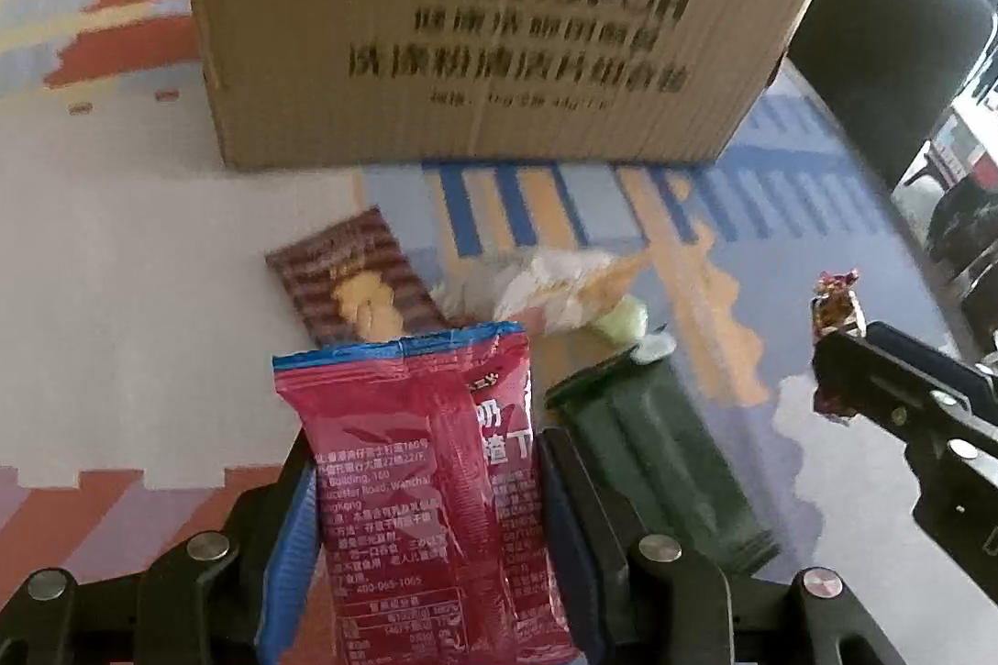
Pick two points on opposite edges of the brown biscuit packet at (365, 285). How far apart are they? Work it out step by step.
Physical span ≈ 4.1 cm
Edges: (303, 323), (407, 261)
Apparent span = √((407 − 303)² + (323 − 261)²) = 121 px
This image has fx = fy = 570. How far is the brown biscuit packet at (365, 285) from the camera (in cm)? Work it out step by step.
Depth = focal length × physical span ÷ apparent span = 570 × 4.1 ÷ 121 = 19.3 cm
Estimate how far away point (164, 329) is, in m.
0.18
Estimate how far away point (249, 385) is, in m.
0.17
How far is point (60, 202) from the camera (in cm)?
20.7
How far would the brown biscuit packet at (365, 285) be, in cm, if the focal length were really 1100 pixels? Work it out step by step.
Depth = focal length × physical span ÷ apparent span = 1100 × 4.1 ÷ 121 = 37.3 cm
